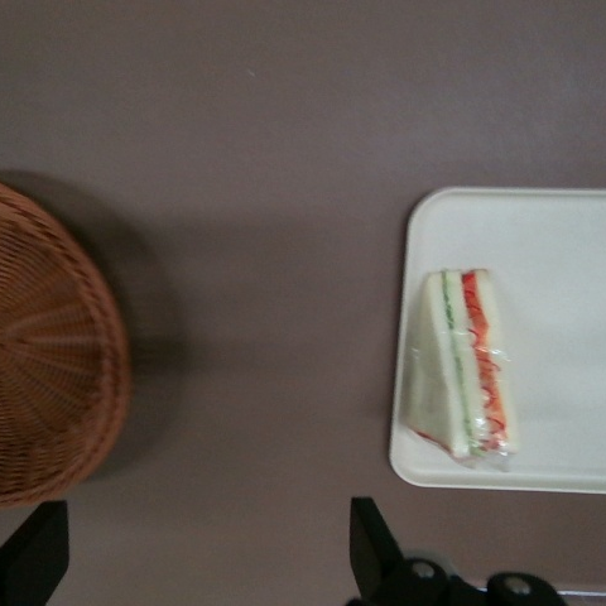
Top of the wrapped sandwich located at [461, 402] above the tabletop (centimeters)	9.9
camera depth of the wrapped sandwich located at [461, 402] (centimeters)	34.1
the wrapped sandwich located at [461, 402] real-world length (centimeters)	14.7
